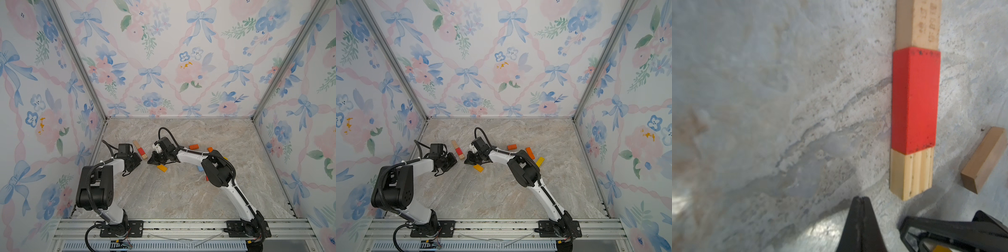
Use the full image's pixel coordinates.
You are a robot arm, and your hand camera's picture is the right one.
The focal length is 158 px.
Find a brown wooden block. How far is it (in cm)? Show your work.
Position in the image: (984, 162)
Edge pixels: (966, 188), (1003, 128)
Span in pixels = √((1003 - 966)² + (188 - 128)²) = 70 px
Actual span ≈ 7.7 cm
Depth = focal length × actual span / span in pixels = 158 × 7.7 / 70 = 17.4 cm
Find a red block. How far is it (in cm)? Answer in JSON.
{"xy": [914, 98], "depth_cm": 9.2}
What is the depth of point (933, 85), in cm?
9.9
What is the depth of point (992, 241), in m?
0.110
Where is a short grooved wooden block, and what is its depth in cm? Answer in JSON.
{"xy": [911, 175], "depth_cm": 10.0}
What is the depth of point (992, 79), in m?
0.173
